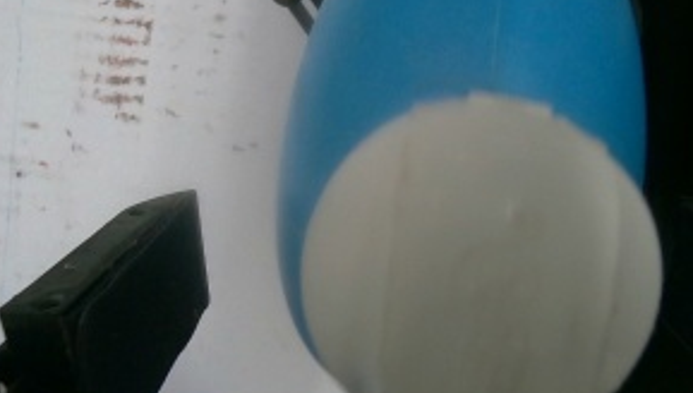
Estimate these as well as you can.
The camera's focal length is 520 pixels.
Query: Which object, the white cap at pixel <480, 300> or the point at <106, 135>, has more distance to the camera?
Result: point at <106, 135>
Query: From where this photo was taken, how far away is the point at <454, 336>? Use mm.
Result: 60
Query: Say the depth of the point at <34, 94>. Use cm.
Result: 32.3
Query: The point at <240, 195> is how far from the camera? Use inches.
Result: 12.7
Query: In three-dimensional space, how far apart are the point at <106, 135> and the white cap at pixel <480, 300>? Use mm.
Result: 313
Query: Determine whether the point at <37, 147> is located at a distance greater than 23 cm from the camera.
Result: yes
